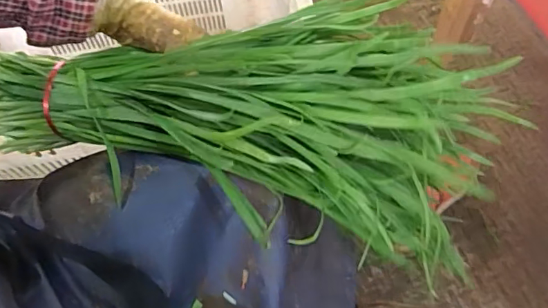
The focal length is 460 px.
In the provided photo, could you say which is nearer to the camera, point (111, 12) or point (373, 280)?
point (111, 12)

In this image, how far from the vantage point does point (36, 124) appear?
47.0 cm

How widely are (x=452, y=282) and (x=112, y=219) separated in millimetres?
641

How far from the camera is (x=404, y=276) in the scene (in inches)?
33.19

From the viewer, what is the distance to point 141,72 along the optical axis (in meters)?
0.431

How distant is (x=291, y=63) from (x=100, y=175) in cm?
21.9

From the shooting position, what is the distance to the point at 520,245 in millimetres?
857

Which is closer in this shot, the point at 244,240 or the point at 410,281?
the point at 244,240

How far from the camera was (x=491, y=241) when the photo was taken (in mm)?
863

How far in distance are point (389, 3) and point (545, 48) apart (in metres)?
0.843

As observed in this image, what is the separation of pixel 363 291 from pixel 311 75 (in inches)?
21.69

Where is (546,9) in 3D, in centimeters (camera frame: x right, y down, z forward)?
(39.2, -20.8, 63.4)

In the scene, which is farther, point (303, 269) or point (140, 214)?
point (303, 269)

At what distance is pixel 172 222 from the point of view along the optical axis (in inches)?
17.87

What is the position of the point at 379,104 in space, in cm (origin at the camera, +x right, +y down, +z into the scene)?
(8.5, -4.0, 36.6)

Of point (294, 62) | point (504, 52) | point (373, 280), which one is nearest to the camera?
point (294, 62)

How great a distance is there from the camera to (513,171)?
0.923 meters

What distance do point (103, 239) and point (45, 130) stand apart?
13.4 centimetres

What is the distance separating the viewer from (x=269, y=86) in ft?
1.309

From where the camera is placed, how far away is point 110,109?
16.67 inches

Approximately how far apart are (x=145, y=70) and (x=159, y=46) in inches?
1.16

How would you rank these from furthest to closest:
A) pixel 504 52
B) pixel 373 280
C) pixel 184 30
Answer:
pixel 504 52 → pixel 373 280 → pixel 184 30

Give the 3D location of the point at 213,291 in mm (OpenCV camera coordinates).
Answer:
(-60, 137, 469)
